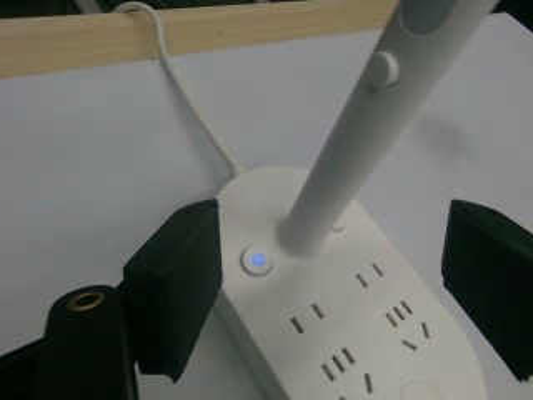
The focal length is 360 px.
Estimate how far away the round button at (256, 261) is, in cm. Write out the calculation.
Actual size: about 1.4 cm
Endpoints: (242, 261), (272, 261)
Size in pixels = 272 - 242 = 30 px
Depth = focal length * actual size / size in pixels = 360 * 1.4 / 30 = 16.8 cm
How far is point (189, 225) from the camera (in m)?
0.084
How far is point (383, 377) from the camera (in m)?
0.164
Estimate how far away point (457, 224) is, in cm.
9.4
